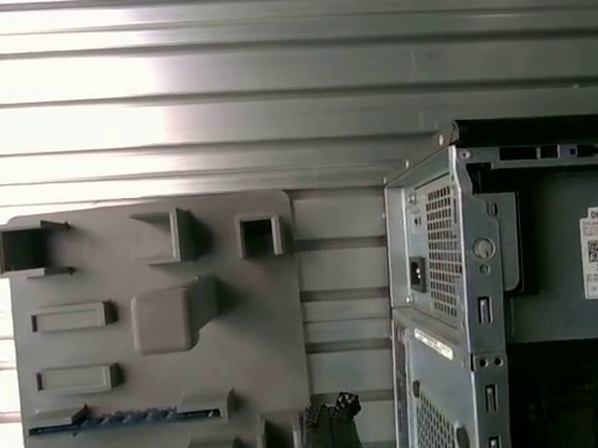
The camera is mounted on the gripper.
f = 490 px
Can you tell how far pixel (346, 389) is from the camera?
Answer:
The camera is 14.8 inches from pixel (346, 389).
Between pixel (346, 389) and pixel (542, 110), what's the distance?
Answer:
roughly 10.6 inches
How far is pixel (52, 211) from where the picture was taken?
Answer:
14.8 inches, roughly.
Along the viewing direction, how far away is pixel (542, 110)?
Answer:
Looks like 15.3 inches.
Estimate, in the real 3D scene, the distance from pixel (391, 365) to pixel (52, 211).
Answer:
About 11.3 inches, straight-line.
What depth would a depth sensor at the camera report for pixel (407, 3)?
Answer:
Roughly 15.4 inches from the viewpoint.
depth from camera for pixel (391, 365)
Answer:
It's about 14.8 inches away.
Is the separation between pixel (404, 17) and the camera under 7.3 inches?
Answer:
no
